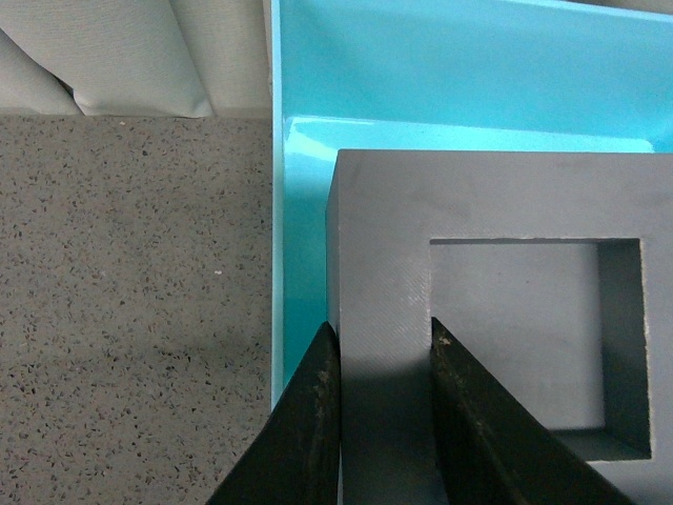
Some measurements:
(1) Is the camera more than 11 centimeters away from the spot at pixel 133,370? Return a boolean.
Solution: True
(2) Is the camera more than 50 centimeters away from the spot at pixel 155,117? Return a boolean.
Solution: False
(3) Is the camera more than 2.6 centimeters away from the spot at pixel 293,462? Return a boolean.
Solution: True
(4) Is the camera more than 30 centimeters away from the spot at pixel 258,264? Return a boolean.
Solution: False
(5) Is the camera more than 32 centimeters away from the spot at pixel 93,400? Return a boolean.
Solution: False
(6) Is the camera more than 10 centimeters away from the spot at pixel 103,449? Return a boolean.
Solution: True
